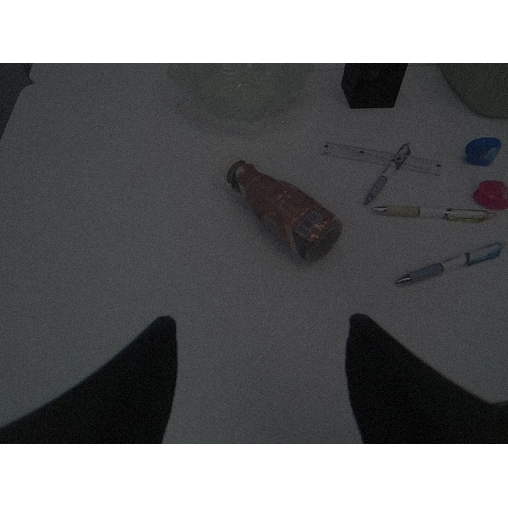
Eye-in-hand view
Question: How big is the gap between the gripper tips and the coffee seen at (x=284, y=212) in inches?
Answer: 11.7 inches

